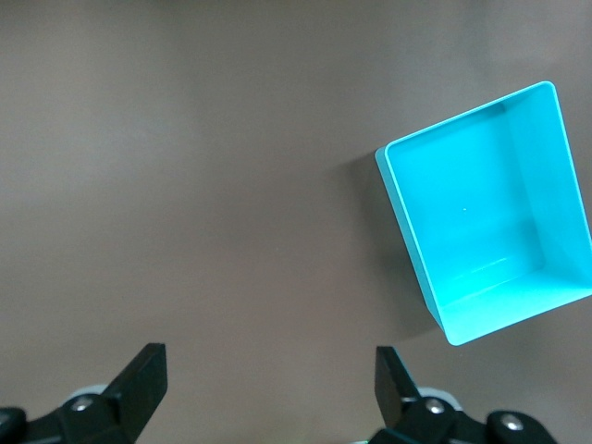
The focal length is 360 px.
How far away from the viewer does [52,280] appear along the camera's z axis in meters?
0.500

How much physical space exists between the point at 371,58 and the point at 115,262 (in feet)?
1.466

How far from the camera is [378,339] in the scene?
0.553 metres

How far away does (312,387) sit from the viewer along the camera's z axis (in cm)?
55.9

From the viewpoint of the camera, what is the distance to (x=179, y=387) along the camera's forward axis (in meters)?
0.542

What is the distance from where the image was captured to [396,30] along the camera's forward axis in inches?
18.56

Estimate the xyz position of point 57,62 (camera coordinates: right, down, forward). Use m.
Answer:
(-0.306, -0.205, 0.451)

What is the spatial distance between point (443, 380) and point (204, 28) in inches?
24.58

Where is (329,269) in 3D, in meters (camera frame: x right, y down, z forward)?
(0.046, 0.067, 0.524)

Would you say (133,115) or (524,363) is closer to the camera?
(133,115)

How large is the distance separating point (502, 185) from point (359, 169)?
22.6 cm

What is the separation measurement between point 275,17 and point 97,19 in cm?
22.4

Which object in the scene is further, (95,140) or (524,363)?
(524,363)

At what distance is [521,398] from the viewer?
0.580 m

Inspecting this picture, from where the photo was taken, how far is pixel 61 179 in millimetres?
472

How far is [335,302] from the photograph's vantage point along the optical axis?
1.756ft

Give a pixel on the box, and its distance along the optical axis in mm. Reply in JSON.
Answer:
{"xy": [481, 222], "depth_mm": 544}
